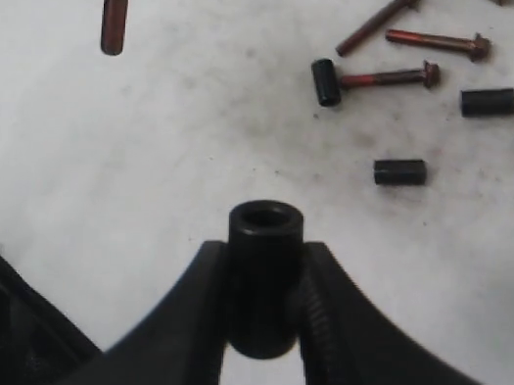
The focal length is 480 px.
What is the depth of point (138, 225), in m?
0.43
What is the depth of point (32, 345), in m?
0.43
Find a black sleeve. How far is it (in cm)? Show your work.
Position in the image: (263, 277)
Edges: (266, 200), (266, 359)
Apparent size = 359 − 200 = 159 px
Real size ≈ 3.6 cm
Depth = focal length × real size ÷ apparent size = 480 × 3.6 ÷ 159 = 10.9 cm
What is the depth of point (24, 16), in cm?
54.8
